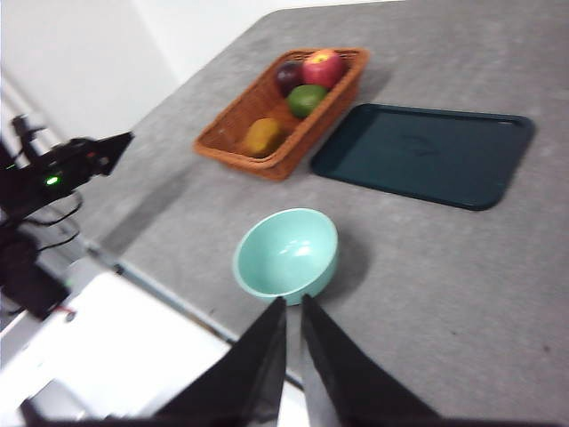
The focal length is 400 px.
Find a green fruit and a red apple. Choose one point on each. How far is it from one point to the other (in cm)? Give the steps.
Green fruit: at (305, 97), depth ≈ 63.8 cm
Red apple: at (323, 67), depth ≈ 64.9 cm
Offset in the image plane ≈ 5.9 cm
Depth offset = 64.9 - 63.8 = 1.1 cm
Total distance = sqrt(offset in the image plane^2 + depth offset^2) = sqrt(5.9^2 + 1.1^2) = 6.0 cm
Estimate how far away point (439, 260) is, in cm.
43.2
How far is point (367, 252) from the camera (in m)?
0.47
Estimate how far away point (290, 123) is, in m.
0.69
